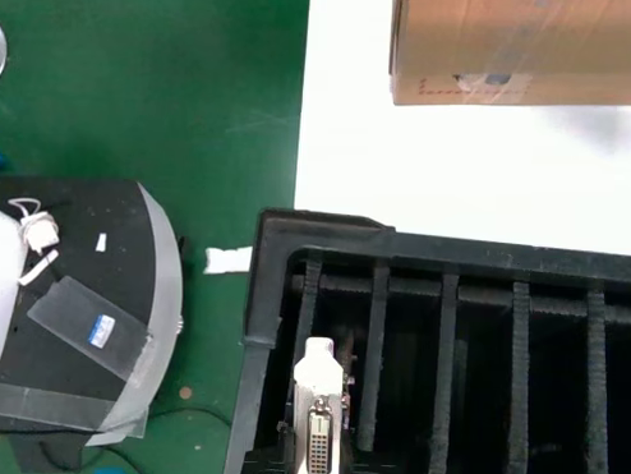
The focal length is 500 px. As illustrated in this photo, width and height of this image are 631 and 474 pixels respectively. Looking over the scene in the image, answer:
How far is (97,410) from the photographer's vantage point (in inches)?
32.14

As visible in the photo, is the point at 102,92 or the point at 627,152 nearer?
the point at 627,152

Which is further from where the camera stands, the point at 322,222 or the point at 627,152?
the point at 627,152

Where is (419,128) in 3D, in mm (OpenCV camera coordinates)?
(96, -100, 474)

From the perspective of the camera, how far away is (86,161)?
51.17 inches

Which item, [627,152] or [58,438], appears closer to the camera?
[627,152]

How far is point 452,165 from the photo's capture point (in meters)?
0.459

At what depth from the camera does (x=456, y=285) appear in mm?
287

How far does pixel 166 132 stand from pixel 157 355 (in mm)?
658

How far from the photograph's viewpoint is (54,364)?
844mm

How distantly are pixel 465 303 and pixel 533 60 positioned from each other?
23.8 cm

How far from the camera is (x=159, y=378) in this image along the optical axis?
92.0 centimetres

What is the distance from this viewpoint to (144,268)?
899mm

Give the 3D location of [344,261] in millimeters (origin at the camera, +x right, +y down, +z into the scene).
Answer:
(16, 14, 288)

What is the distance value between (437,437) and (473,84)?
31.3 centimetres

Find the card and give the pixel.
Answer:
(317, 454)

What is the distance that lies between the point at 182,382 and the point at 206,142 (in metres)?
0.604

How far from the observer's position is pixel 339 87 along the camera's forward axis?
49.2cm
